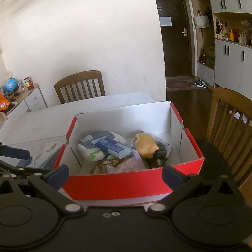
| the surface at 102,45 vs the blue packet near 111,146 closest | the blue packet near 111,146 |
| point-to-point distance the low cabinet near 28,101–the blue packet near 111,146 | 118.3 centimetres |
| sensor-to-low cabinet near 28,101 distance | 109.3 centimetres |
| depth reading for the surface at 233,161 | 63.5 centimetres |
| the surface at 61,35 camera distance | 103.2 centimetres |
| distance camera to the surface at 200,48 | 235.2 centimetres |
